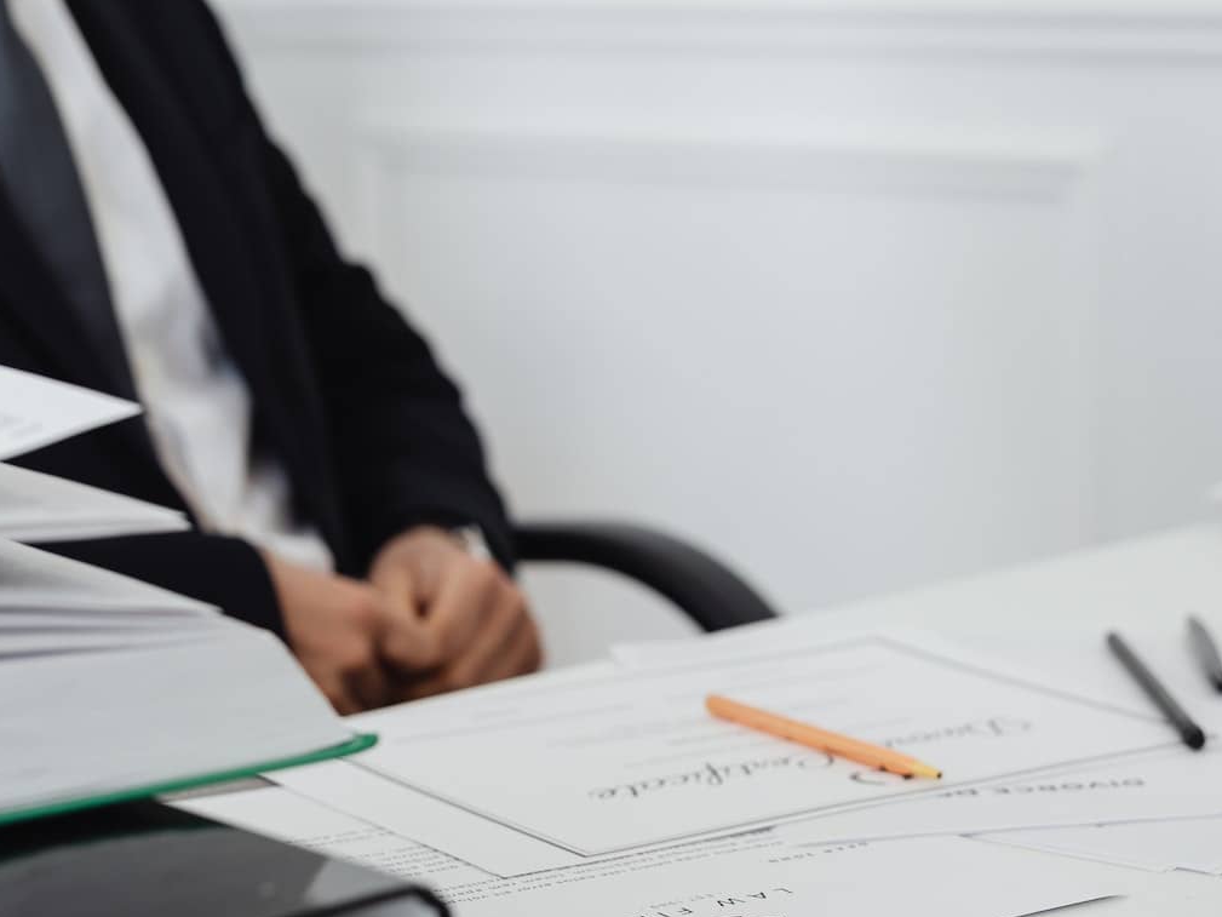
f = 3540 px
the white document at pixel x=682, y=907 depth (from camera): 105.6 cm.
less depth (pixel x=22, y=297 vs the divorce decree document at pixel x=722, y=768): The divorce decree document at pixel x=722, y=768.
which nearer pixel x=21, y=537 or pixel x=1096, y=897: Pixel x=21, y=537.
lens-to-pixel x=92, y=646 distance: 89.3 cm.
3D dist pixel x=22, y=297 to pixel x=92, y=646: 89.8 cm.
